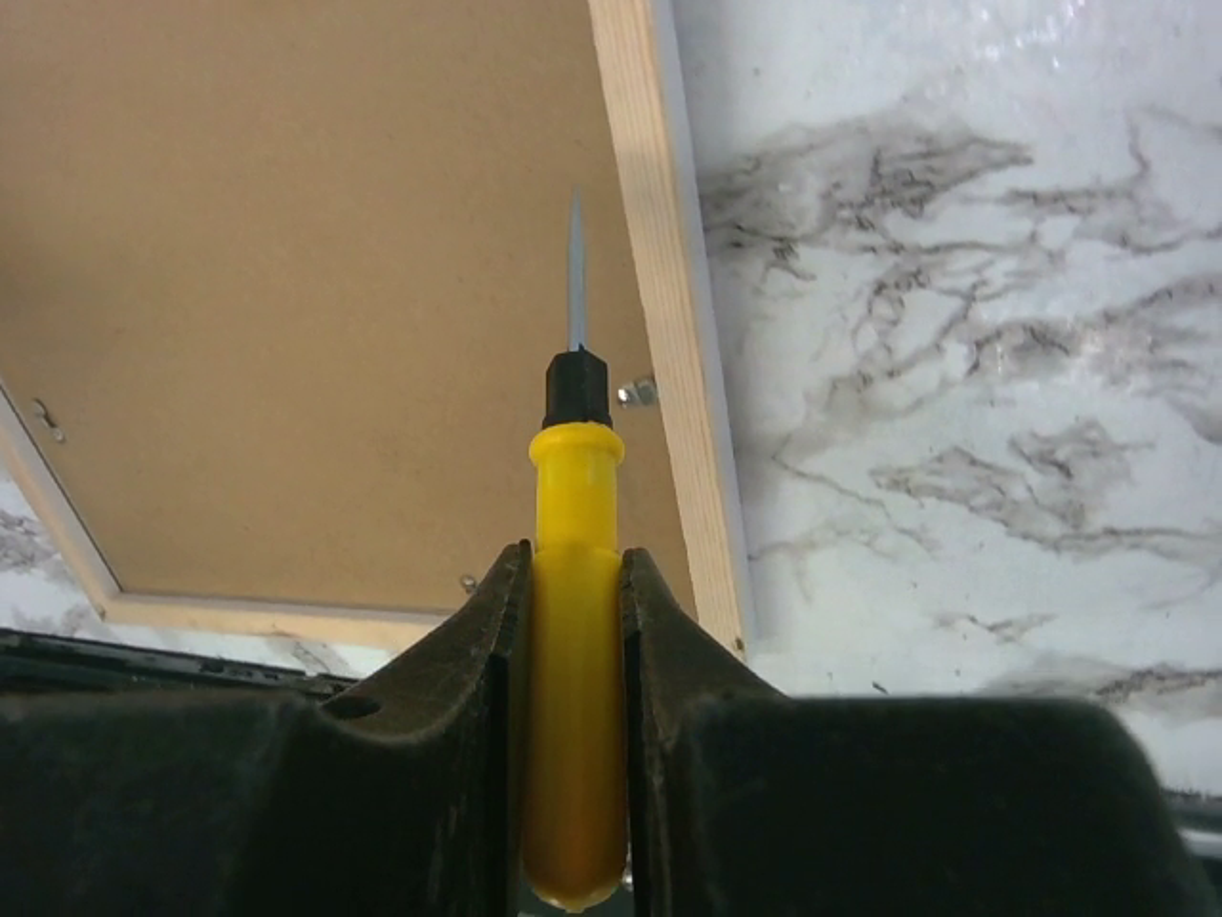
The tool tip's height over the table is 11.3 cm.
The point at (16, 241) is 2.7 cm above the table.
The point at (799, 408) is 0.0 cm above the table.
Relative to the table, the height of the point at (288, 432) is 1.9 cm.
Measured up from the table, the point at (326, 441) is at 1.9 cm.
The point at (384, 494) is 1.7 cm above the table.
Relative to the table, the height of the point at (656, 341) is 2.4 cm.
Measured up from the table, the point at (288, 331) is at 2.3 cm.
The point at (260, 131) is 2.9 cm above the table.
